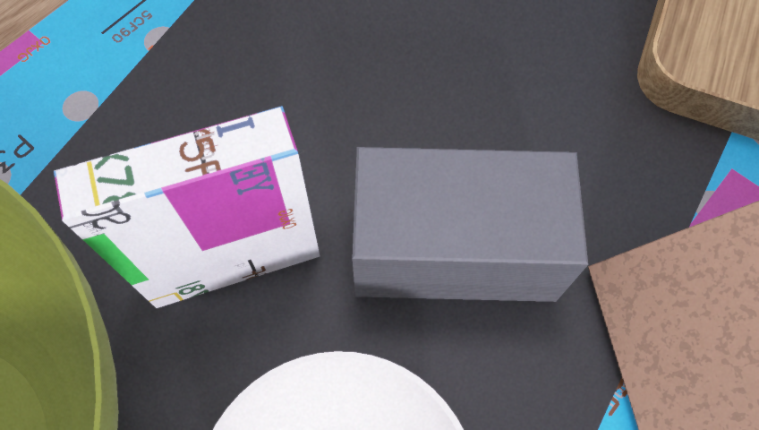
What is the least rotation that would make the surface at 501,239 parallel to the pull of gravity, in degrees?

Around 90 deg

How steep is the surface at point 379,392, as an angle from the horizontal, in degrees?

Around 53 deg

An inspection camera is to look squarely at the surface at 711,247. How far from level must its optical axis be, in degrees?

Around 46 deg

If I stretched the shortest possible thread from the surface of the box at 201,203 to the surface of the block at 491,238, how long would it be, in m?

Around 0.015 m

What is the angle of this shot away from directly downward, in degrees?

Around 23 deg

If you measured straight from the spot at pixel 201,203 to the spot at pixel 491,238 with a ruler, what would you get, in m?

Around 0.094 m

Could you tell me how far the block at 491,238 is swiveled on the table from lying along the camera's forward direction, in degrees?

Around 90 deg

